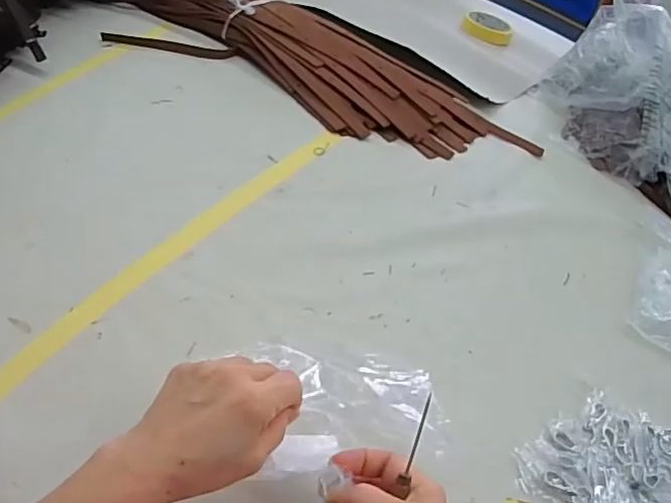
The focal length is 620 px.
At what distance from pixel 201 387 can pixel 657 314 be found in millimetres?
517

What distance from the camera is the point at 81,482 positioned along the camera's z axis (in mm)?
288

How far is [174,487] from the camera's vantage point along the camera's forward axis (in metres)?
0.299

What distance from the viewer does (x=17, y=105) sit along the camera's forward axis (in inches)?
27.37

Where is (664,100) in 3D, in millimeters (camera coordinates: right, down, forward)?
(449, -225, 750)

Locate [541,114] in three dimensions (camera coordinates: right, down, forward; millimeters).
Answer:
(308, -214, 887)

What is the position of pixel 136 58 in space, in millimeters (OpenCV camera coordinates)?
(-266, -279, 808)

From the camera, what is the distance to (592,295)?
2.081 ft

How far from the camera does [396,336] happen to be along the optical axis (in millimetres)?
544

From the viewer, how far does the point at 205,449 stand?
304mm

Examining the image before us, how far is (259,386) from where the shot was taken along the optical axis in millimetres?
326

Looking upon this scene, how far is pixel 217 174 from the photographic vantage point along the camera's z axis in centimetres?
65.7

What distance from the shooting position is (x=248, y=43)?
824 mm
